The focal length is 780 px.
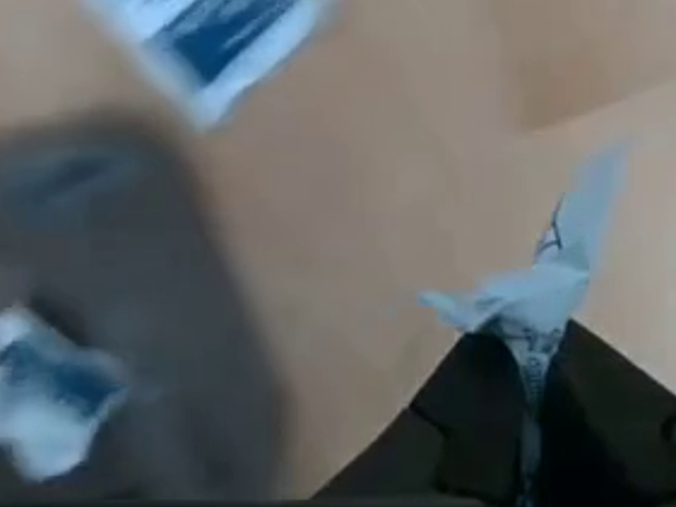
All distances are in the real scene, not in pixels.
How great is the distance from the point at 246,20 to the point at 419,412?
0.15m

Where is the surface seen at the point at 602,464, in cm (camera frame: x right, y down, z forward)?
(2.3, 1.8, 6.6)

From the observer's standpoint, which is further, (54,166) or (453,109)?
(54,166)

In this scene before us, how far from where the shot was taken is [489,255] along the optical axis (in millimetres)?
213

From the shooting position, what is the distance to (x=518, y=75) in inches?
7.59

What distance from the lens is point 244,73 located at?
0.21 meters

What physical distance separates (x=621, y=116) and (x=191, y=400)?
15.2 centimetres

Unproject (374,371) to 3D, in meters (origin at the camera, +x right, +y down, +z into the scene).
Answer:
(0.011, 0.035, 0.233)

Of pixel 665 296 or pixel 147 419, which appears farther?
pixel 147 419

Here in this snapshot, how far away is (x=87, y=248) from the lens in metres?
0.23

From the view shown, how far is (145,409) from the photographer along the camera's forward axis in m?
0.25

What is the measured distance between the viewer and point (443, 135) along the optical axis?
0.20m

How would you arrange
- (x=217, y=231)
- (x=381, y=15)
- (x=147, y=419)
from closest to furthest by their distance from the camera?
(x=381, y=15), (x=217, y=231), (x=147, y=419)

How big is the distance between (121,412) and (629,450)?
213mm

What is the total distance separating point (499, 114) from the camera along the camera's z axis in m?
0.20

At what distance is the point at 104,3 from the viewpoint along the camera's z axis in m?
0.20

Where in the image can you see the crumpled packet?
[537,272]

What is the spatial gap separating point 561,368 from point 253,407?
17.3cm
